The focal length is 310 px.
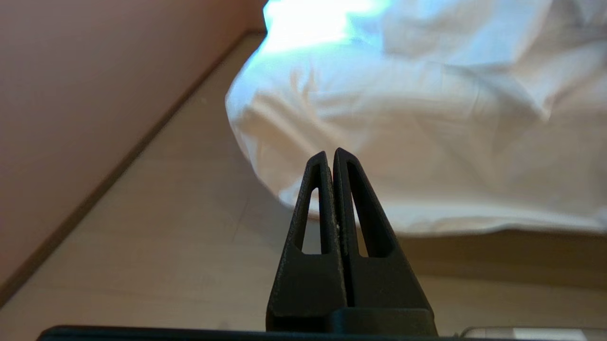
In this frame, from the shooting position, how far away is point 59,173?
101.8 cm

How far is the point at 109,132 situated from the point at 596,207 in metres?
1.478

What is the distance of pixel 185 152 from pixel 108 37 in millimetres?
533

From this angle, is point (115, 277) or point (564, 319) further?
point (115, 277)

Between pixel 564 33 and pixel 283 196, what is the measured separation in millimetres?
533

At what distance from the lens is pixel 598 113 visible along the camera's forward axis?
0.440 m

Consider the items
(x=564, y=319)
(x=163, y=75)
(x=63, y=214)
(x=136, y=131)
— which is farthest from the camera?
(x=163, y=75)

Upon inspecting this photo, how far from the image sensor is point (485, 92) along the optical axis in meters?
0.457

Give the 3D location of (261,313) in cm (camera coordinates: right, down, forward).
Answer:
(-11.4, 36.2, 79.4)

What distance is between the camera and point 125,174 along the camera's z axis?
4.017ft

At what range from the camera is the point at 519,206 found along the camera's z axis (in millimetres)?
542

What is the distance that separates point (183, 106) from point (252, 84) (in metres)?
1.178

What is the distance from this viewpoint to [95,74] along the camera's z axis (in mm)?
1144

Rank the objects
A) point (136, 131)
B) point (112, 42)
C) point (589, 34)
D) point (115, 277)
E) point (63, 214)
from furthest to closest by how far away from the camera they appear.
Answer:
1. point (136, 131)
2. point (112, 42)
3. point (63, 214)
4. point (115, 277)
5. point (589, 34)

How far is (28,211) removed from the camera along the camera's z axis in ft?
3.035

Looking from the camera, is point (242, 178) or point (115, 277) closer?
point (115, 277)

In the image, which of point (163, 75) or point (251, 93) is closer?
point (251, 93)

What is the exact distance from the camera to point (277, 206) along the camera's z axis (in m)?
1.039

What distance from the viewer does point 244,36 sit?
2.506 m

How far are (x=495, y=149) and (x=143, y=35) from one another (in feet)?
4.905

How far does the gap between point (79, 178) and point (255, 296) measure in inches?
31.37

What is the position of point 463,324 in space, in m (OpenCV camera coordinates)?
(0.385, 0.364, 0.736)

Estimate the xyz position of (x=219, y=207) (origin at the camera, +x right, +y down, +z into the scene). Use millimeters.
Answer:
(-294, 115, 1058)
